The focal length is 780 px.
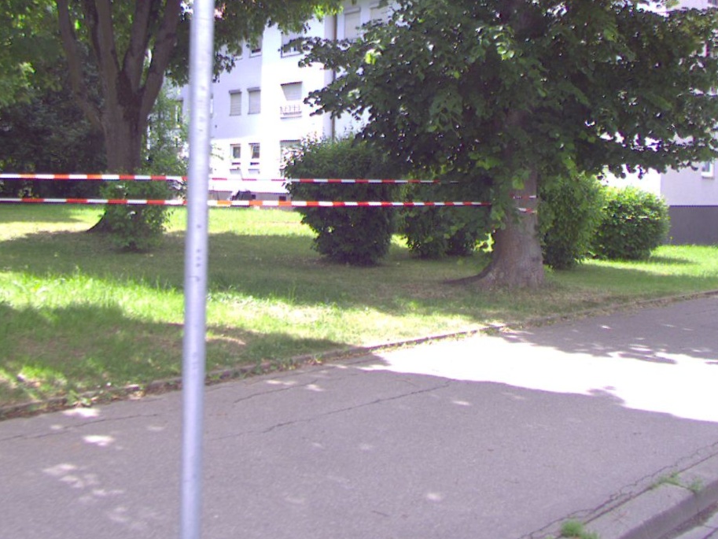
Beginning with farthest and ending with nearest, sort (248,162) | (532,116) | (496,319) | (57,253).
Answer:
(248,162)
(57,253)
(532,116)
(496,319)

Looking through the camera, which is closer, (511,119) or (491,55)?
(491,55)

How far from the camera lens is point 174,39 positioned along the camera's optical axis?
15989mm

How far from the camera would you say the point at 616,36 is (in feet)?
33.2

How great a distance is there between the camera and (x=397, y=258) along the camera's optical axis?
15861 mm

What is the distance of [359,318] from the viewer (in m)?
7.77

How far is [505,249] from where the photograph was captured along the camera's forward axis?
36.5ft

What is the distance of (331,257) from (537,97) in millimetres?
5910

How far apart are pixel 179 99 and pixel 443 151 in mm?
32911

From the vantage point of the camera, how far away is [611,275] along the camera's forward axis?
1397 cm

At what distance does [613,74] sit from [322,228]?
5.84 m

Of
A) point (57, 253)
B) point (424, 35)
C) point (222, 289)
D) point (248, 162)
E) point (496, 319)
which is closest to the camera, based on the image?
point (496, 319)

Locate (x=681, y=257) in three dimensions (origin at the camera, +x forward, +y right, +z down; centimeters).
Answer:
(1805, 697, -29)

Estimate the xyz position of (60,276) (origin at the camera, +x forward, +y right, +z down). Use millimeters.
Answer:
(9915, -3913, 99)

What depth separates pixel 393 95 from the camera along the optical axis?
33.2ft

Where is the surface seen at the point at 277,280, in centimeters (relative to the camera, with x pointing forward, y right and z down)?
(1040, -110, 14)

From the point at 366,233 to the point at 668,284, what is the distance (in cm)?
485

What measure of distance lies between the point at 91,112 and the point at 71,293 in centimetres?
860

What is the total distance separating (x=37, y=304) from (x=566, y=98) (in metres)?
7.36

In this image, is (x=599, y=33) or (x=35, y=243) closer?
(x=599, y=33)

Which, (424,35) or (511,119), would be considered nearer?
(424,35)

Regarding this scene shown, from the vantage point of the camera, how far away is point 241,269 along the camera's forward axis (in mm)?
11876

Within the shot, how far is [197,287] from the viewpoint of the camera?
30.4 ft
